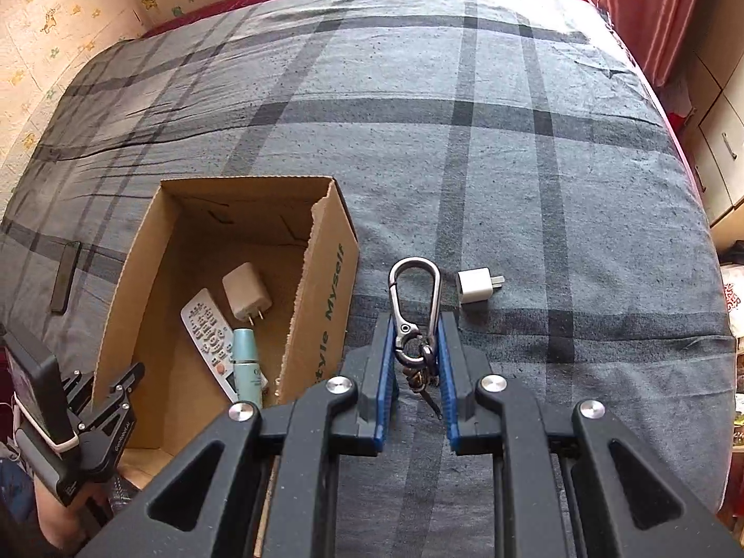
If you cut the photo in half but wanted to keep the part of the cardboard box near (227, 295), which half would you keep, right or left?
1. right
2. left
Answer: 2. left
Pushed sideways the short way to the frame's border, which border does the cardboard box near (227, 295) hit, left or right?
1. left
2. right
Answer: 1. left
